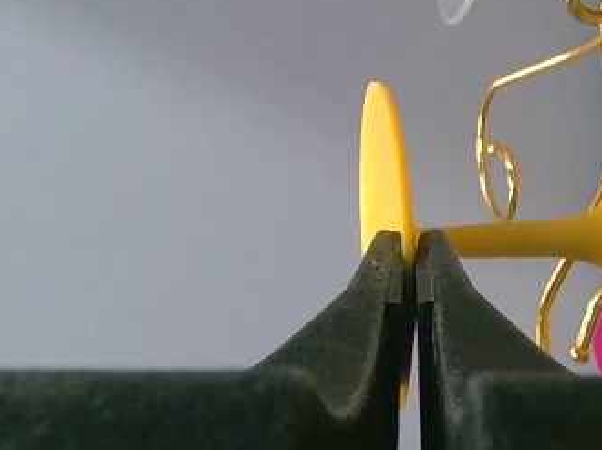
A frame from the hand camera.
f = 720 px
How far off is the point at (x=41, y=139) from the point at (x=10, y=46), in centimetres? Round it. Roughly 10 cm in a straight line.
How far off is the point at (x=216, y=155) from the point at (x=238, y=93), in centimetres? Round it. Roughly 7 cm in a straight line.
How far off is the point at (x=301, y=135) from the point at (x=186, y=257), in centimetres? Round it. Roughly 17 cm in a straight line.
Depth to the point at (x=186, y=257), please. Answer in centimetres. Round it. About 72 cm from the camera.
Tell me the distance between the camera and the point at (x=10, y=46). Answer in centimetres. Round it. 73 cm, roughly.
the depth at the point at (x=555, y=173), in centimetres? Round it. Maybe 77 cm.
